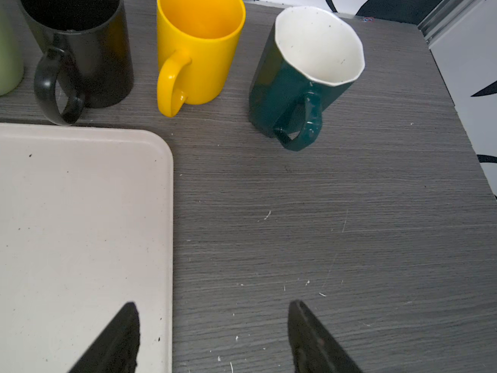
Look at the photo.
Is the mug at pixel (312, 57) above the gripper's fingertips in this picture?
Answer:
yes
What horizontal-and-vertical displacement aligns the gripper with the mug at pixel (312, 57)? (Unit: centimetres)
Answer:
right: 10.4, up: 6.4
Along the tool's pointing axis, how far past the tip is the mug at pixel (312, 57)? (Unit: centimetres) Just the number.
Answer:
21.8
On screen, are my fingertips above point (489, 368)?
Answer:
yes
